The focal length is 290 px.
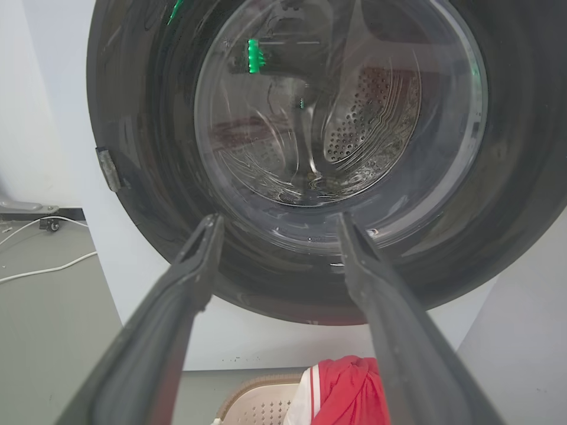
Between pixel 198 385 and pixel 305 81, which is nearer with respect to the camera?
pixel 305 81

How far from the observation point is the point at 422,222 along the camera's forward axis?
380mm

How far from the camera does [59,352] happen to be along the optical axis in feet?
2.04

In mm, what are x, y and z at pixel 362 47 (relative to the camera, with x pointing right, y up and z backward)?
(86, 181, -311)

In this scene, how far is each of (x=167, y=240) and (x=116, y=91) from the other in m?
0.17

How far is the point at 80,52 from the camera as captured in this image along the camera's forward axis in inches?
10.65

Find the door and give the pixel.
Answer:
(530, 176)

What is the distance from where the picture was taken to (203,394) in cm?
54.9

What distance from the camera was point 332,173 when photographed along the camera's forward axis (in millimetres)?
416

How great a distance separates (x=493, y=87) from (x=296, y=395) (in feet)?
1.52

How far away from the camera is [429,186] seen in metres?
0.38

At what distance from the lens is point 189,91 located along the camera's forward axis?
301 mm

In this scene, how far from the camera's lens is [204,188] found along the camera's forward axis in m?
0.35

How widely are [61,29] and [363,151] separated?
0.36 m

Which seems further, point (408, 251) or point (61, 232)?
point (61, 232)

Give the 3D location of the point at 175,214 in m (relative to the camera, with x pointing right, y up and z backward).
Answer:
(-0.128, -0.002, -0.343)

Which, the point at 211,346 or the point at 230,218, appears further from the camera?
the point at 211,346

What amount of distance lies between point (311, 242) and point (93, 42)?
33.0 centimetres
